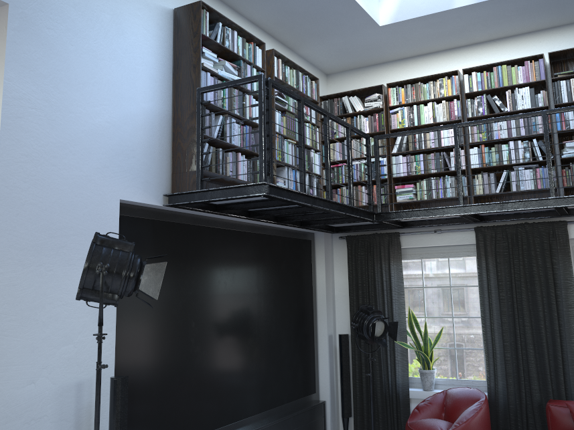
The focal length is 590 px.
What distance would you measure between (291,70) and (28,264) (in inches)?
141

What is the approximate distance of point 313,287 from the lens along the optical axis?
713 cm

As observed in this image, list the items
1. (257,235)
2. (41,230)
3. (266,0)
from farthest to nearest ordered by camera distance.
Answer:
(257,235) → (266,0) → (41,230)

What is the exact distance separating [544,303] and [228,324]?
324cm

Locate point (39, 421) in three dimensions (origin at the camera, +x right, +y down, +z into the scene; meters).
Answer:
(-1.47, 1.22, 3.63)

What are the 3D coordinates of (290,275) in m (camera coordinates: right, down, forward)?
(0.04, 0.68, 6.67)

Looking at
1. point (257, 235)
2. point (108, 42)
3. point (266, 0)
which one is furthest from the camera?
point (257, 235)

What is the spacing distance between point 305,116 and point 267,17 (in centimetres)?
113

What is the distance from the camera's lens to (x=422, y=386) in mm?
6706

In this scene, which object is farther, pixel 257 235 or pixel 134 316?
pixel 257 235

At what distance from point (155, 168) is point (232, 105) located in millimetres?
975

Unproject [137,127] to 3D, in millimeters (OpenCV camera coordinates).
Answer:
(-1143, -672, 4529)

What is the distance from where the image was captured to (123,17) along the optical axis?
14.7 feet

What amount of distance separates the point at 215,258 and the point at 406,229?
2584mm

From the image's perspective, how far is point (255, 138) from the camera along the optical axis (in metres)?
5.58

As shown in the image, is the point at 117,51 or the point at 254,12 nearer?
the point at 117,51

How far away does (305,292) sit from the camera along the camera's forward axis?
6.96m

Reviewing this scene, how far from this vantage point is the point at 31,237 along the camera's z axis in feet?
12.0

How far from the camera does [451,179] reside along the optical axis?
21.4 feet

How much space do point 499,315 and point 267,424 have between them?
266cm

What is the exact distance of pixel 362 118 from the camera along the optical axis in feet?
23.5

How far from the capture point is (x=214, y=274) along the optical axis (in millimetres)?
5446

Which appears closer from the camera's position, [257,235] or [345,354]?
[257,235]
